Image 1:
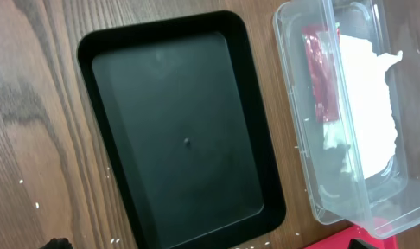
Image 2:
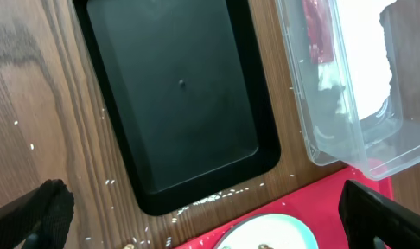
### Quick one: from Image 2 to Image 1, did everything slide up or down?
down

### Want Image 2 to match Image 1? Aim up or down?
up

